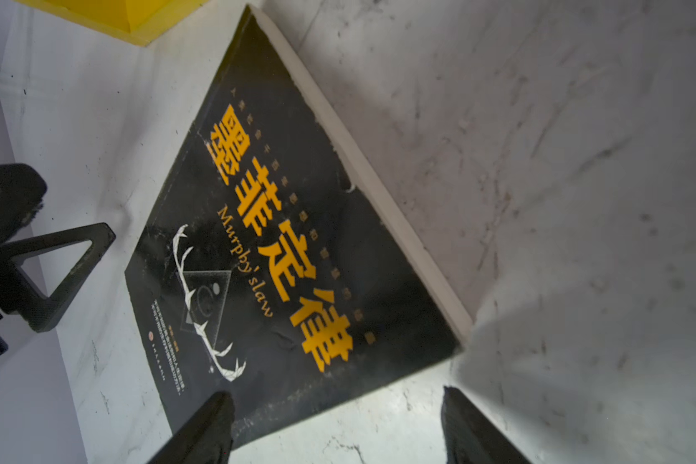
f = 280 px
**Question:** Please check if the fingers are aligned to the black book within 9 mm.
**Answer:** Nope.

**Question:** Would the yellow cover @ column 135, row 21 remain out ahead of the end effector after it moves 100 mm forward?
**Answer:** Yep.

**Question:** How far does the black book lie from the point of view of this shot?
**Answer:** 121 mm.

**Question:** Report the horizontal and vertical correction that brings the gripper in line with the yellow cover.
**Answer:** Left: 117 mm; up: 123 mm.

